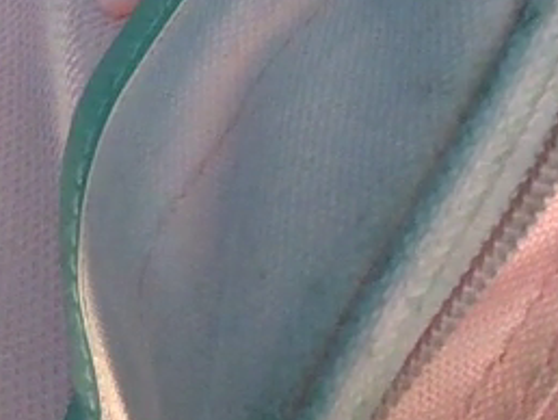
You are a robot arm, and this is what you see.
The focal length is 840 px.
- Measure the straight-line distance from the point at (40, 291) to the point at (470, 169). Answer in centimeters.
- 12 centimeters
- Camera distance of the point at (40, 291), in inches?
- 7 inches
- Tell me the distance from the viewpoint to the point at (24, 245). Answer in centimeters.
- 18 centimeters
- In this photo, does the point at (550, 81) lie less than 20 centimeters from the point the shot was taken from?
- yes
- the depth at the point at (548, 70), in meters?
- 0.08 meters
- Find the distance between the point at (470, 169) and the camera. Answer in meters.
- 0.08 meters
